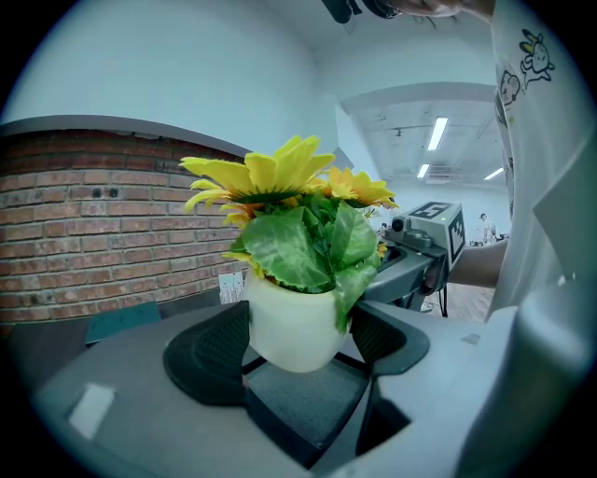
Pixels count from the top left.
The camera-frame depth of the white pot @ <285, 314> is 6.4 cm.
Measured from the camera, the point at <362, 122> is 213.6 cm away.
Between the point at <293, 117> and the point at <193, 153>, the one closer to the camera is the point at <193, 153>.
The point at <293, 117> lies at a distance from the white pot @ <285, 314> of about 108.0 cm.
